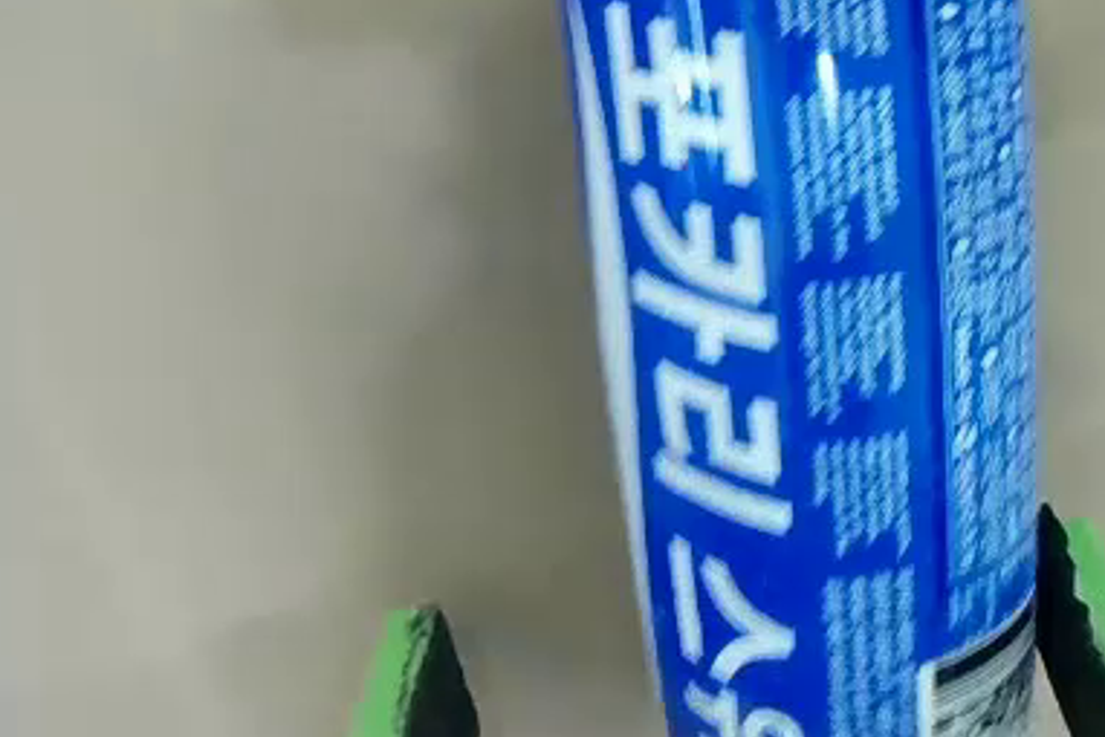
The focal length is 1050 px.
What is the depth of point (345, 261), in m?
0.14
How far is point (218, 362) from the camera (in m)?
0.14
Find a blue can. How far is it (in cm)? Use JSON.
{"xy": [794, 13], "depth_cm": 9.0}
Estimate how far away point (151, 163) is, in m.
0.13
